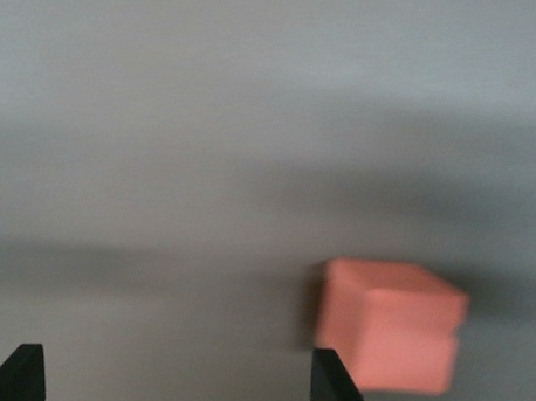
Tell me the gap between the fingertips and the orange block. I estimate 14.3 cm.
